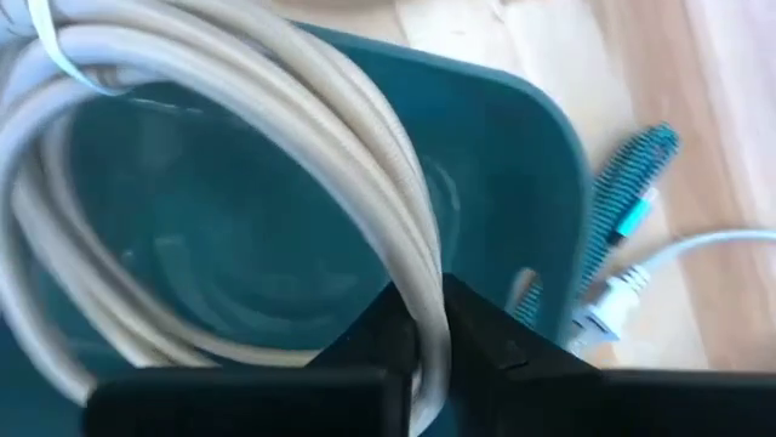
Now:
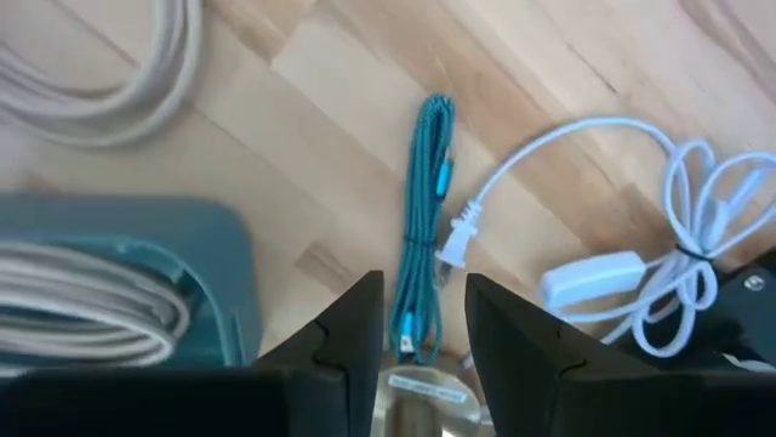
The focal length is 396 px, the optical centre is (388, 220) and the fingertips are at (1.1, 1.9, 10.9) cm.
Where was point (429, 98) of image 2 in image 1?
[655, 126]
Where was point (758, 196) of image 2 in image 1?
out of view
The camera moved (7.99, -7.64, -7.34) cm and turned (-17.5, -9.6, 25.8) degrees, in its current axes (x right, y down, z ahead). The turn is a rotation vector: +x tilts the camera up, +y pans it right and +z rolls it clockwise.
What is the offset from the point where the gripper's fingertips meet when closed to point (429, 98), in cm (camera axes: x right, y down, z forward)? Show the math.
In image 1: (655, 126)
Lens distortion: small
Without the rotation = (655, 126) rotated by (17.5, 9.6, -25.8) degrees = (705, -214)
Shift in y = -214 - 98 = -312 px
Pixels from centre = -214 - 220 = -434 px
Depth = (focal length * move down - pixels from centre * move ahead) / shift = (396 * (-7.64) - (-434) * (-7.34)) / (-312) = (-3025.44 - 3185.56) / (-312) = -6211 / (-312) = 19.9 cm
Right of the camera = (x - centre x) * depth / focal length = (429 - 388) * 19.9 / 396 = 2.1 cm
Down from the camera = (y - centre y) * depth / focal length = (98 - 220) * 19.9 / 396 = -6.1 cm
Offset = (right, down, depth) - fingertips = (2.1, -6.1, 19.9) - (1.1, 1.9, 10.9) = (1.0, -8.0, 9.0) cm
Between the fingers? no
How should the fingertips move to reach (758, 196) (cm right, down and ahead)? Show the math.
In image 1: out of view, so can't triangulate
Depth by eye ~ 22.1 cm
Right of the camera ~ 20.9 cm
Down from the camera ~ -1.4 cm
Offset = (right, down, depth) - fingertips = (20.9, -1.4, 22.1) - (1.1, 1.9, 10.9) = (19.8, -3.3, 11.2) cm
Between the fingers? no
